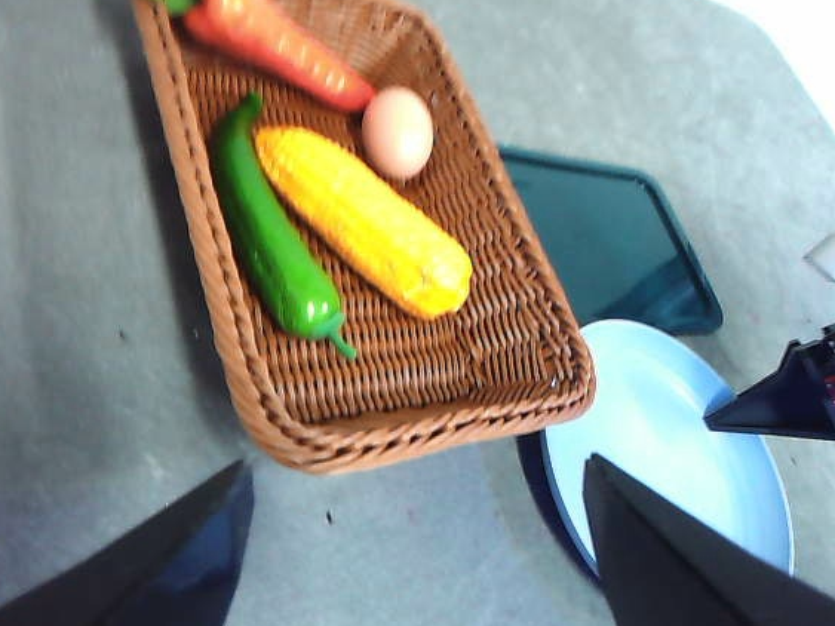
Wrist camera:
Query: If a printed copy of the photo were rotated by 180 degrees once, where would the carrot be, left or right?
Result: Right
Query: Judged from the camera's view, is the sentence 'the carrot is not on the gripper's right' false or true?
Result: True
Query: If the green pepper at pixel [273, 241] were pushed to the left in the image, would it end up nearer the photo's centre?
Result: No
